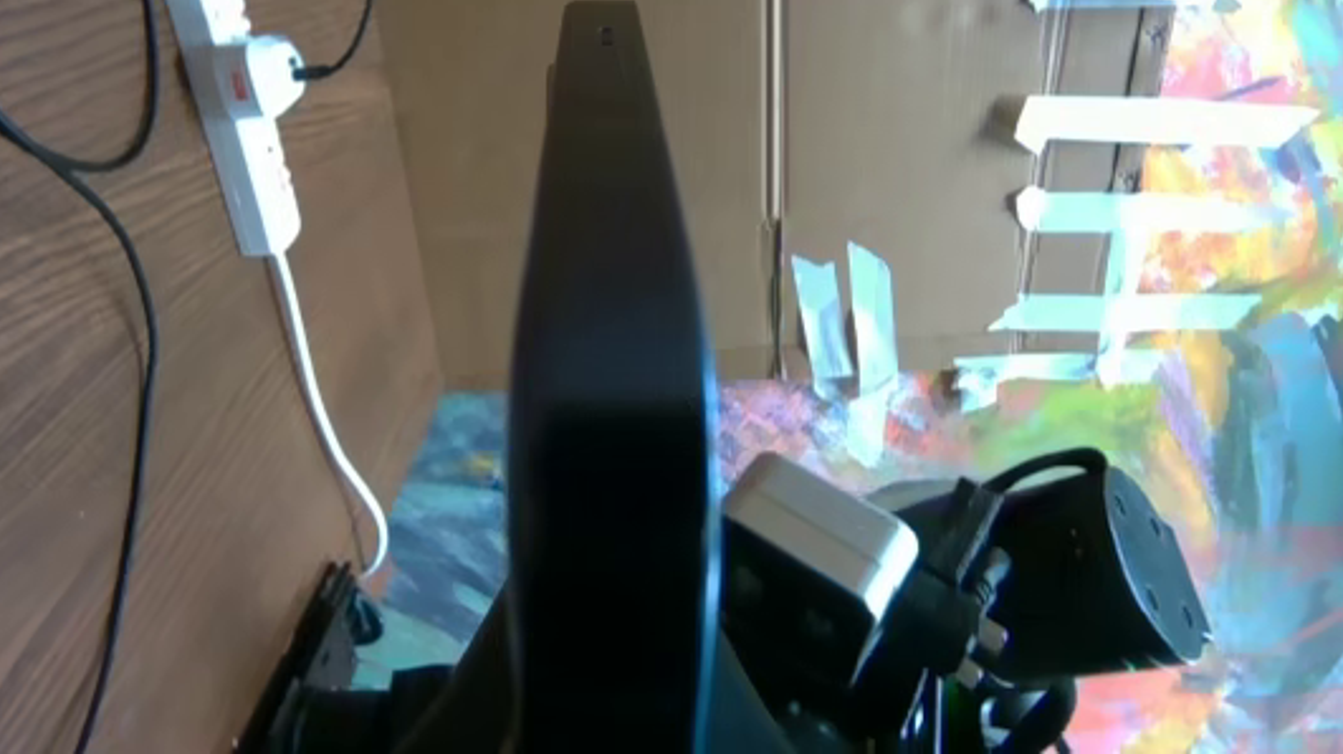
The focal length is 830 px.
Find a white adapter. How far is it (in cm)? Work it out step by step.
Pixel: (241, 67)
Edge pixels: (200, 111), (302, 82)
Span in the image = sqrt((302 - 200)^2 + (111 - 82)^2) = 106 px
Physical span ≈ 6.8 cm
Depth = focal length * physical span / span in the image = 830 * 6.8 / 106 = 53.2 cm
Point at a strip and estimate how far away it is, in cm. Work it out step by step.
Pixel: (1106, 120)
Edge pixels: (1017, 125), (1306, 125)
Span in the image = 1306 - 1017 = 289 px
Physical span ≈ 34.7 cm
Depth = focal length * physical span / span in the image = 830 * 34.7 / 289 = 99.7 cm
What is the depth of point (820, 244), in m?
0.995
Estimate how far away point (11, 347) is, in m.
0.379
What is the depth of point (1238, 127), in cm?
94.4
